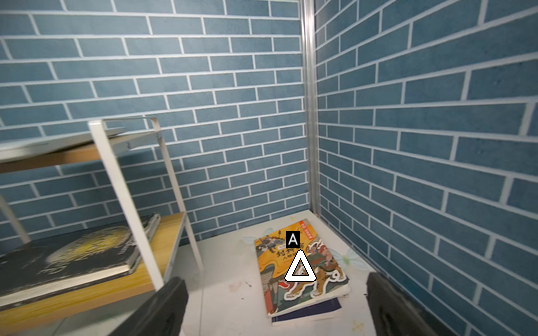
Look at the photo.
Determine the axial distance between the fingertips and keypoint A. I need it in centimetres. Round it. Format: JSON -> {"estimate_cm": 25}
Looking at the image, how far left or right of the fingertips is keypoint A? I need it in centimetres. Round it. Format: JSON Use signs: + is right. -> {"right_cm": 7}
